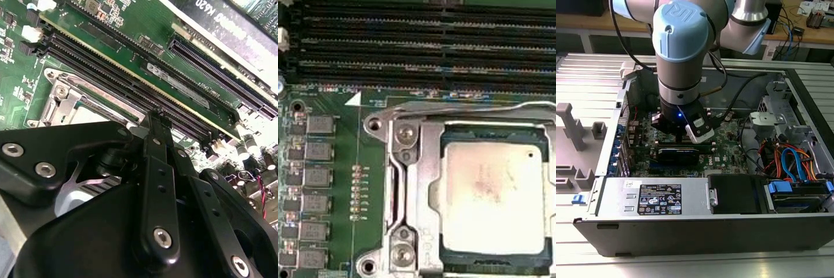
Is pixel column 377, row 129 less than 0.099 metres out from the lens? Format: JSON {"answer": false}
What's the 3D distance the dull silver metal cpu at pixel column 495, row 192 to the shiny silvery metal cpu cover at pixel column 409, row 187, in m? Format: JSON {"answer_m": 0.033}
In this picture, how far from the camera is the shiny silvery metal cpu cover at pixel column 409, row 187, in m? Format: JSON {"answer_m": 0.188}
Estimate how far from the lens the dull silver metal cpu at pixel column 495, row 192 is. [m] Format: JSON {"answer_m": 0.187}
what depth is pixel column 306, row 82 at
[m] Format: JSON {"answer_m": 0.196}
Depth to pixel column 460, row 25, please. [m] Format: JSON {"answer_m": 0.205}
